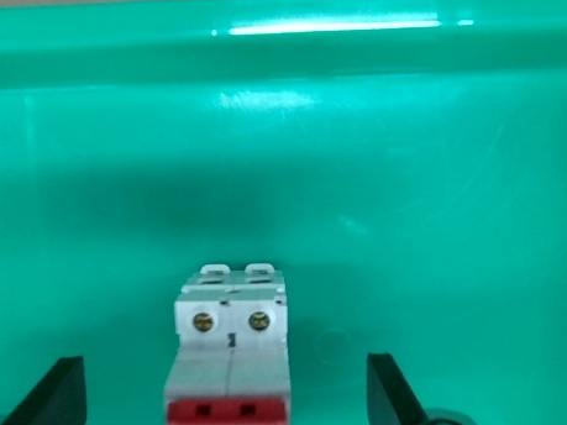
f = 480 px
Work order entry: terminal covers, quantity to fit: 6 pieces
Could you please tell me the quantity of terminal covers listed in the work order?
The work order lists 6 pieces.
The spot at (176, 203) — depth?
187 mm
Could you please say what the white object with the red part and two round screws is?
It is a two-pole circuit breaker.
which of the breaker at (231, 387) and the spot at (140, 345) does the camera see from farther away
The spot at (140, 345)
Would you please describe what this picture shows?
A white and red circuit breaker with two brass-coloured screws rests on a glossy green surface, with dark gripper fingers visible at the bottom edge.
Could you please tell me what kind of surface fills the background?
It is a smooth, shiny green surface.
How far into the scene is the green tray at (255, 40), counting from the camera?
152 mm
